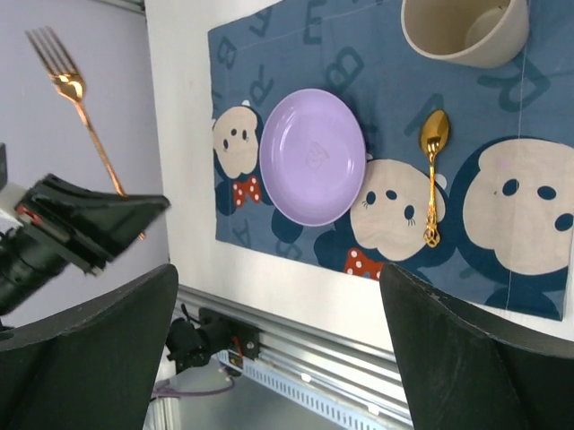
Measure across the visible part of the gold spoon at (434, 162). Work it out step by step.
True size ~ 16.2 cm
Edges: (434, 111), (434, 246)
Size in the image = 246 - 111 = 135 px
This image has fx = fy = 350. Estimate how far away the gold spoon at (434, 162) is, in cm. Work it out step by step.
Depth = focal length * true size / size in the image = 350 * 16.2 / 135 = 42.0 cm
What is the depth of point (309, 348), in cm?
60.1
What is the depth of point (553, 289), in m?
0.35
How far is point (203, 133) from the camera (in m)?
0.73
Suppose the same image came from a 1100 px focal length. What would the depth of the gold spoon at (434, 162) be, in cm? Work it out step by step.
Depth = focal length * true size / size in the image = 1100 * 16.2 / 135 = 132.0 cm
